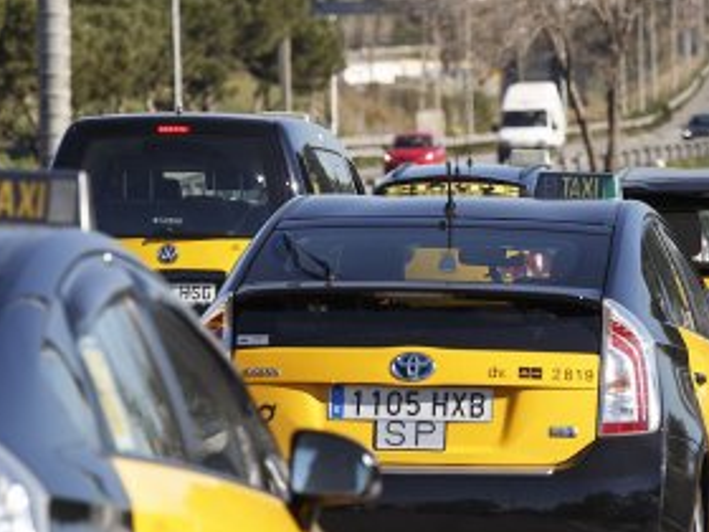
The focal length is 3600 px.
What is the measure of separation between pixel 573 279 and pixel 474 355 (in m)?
0.49

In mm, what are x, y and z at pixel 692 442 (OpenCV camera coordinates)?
(1056, 551, 11227)

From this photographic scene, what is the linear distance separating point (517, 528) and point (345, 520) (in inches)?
21.0

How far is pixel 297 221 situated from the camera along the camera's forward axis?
11.9 m

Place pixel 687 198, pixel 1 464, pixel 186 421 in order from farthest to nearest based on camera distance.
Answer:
pixel 687 198 > pixel 186 421 > pixel 1 464

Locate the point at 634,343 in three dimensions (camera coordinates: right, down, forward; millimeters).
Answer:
(853, 236, 10960)

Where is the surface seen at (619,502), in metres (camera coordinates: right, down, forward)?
(0.80, 0.71, 10.82)

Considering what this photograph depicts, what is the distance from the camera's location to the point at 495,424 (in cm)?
1093

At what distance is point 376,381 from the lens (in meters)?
11.0

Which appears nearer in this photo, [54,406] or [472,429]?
[54,406]

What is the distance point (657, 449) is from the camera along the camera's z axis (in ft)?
35.7

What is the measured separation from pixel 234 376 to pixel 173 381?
452mm

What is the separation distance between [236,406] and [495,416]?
13.4ft

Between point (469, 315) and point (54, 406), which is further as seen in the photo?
point (469, 315)

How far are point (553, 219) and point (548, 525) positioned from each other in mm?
1269

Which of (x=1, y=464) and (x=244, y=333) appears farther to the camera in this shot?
(x=244, y=333)

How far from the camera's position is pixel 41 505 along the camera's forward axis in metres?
5.37

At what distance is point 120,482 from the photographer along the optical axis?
5.68 m

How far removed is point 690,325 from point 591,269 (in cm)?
88

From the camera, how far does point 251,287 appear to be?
1126 cm

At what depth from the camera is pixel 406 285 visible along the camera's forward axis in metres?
11.1

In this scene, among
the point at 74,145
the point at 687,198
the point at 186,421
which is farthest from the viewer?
the point at 74,145

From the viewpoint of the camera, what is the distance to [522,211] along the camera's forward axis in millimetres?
11838
